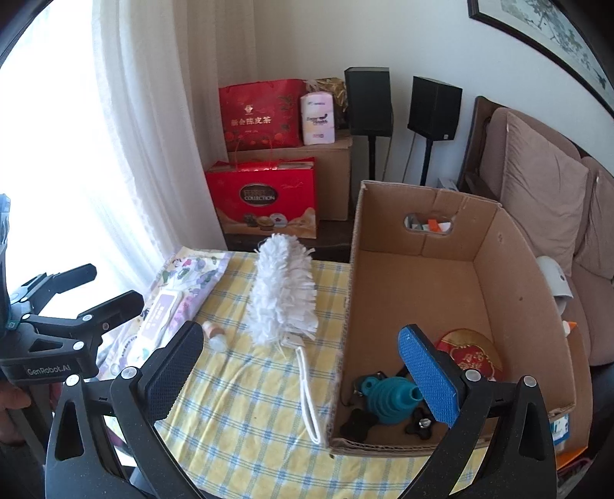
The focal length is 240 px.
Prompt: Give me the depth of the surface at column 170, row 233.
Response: The camera is 47.6 cm from the surface at column 170, row 233.

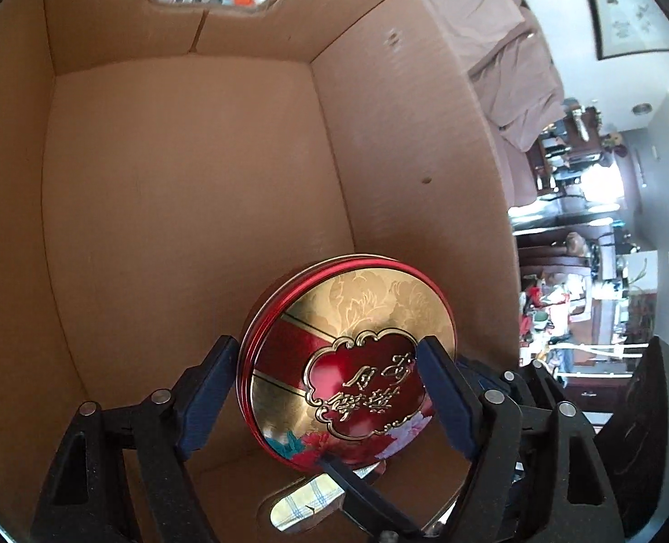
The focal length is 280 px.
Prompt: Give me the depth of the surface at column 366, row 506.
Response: The camera is 8.3 cm from the surface at column 366, row 506.

